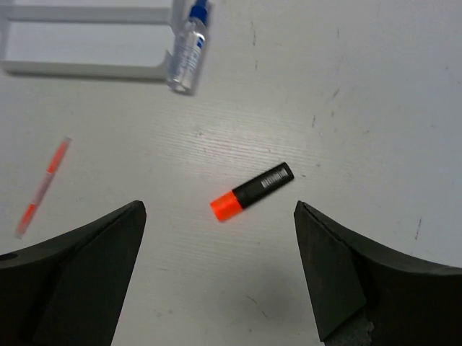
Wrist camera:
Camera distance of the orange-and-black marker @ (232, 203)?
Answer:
33.5 centimetres
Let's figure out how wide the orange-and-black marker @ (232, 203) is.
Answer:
2.6 centimetres
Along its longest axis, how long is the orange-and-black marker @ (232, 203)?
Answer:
10.3 centimetres
